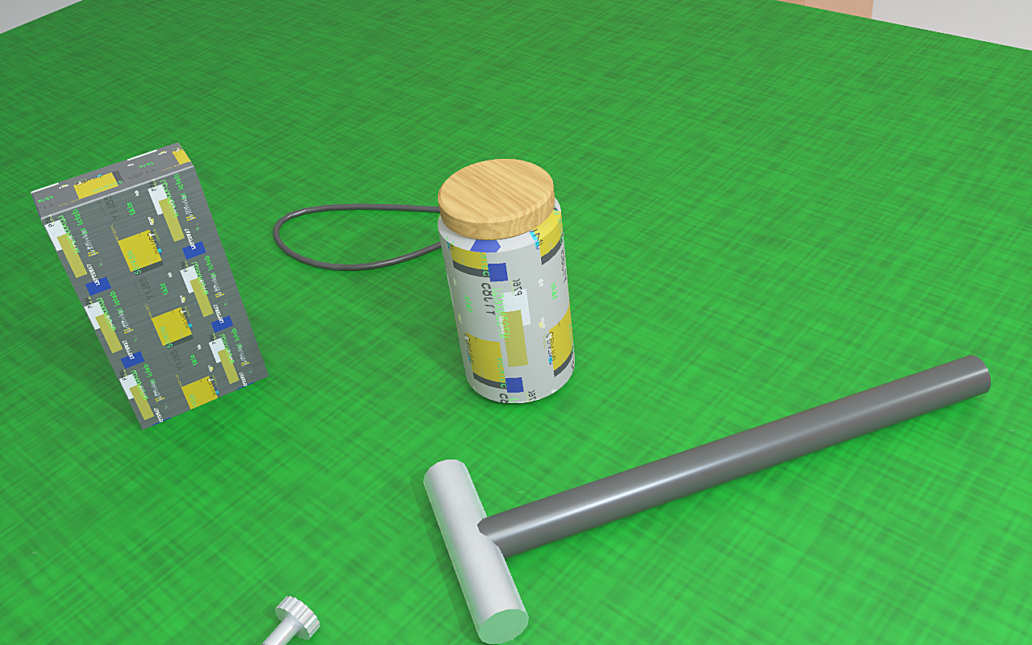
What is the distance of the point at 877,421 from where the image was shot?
1.919 feet

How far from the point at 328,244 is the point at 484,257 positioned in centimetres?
28.1

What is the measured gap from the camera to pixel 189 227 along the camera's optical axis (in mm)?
611

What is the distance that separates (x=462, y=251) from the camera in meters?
0.577

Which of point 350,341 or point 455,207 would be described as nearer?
point 455,207

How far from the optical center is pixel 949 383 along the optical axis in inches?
23.34

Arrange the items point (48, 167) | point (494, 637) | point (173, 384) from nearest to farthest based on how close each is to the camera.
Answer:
1. point (494, 637)
2. point (173, 384)
3. point (48, 167)

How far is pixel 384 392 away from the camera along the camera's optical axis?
67.4 cm

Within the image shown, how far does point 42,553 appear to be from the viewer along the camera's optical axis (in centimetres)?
59.7

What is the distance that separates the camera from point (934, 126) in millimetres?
859

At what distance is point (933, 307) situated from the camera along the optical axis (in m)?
0.681

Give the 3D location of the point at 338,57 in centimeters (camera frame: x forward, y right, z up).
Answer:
(109.9, -19.4, 28.8)

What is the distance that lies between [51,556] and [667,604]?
36.0 centimetres

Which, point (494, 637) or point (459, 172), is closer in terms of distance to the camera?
point (494, 637)

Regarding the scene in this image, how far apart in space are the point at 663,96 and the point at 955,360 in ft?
1.434

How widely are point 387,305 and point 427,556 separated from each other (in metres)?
0.237

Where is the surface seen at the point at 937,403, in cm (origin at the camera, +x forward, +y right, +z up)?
(59.3, 24.8, -4.8)
